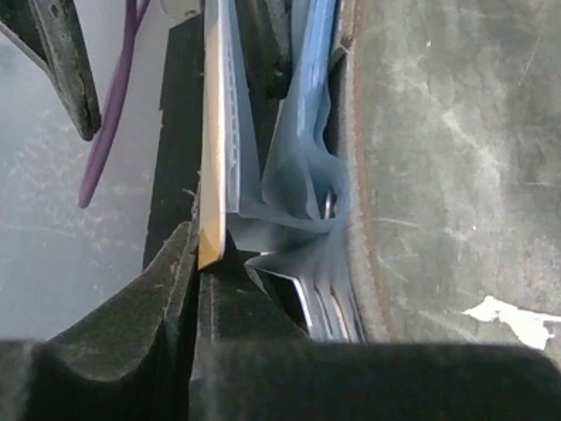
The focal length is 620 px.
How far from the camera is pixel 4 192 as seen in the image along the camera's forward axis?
2.004 feet

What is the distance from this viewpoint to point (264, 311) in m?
0.092

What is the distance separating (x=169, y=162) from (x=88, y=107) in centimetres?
28.9

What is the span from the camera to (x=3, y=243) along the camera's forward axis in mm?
587

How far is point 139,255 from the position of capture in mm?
420

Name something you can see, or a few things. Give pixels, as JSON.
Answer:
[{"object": "card", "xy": [213, 108]}]

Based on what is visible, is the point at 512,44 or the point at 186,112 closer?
the point at 512,44

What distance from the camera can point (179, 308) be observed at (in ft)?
0.307

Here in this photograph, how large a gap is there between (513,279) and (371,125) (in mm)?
103

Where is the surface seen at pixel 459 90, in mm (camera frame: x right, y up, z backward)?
(80, 54, -280)

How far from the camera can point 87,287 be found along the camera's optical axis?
46.2 centimetres

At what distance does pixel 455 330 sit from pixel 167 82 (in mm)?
271

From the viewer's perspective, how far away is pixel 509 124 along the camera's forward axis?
263mm

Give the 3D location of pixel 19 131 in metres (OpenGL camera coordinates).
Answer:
(-0.274, 0.083, -0.619)

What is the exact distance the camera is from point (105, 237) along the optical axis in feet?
1.494

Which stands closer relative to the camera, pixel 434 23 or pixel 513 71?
pixel 513 71

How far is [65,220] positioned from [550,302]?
38.7 cm

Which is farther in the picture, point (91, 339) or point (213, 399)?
point (91, 339)
